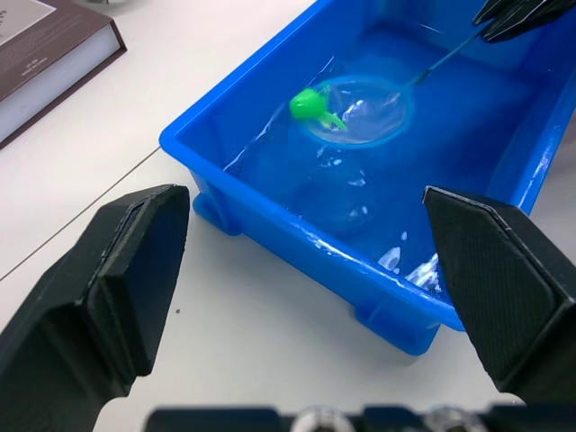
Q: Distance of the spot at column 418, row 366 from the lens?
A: 20 cm
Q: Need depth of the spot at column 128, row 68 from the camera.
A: 38 cm
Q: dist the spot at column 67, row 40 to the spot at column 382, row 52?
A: 32 cm
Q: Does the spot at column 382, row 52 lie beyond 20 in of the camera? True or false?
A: false
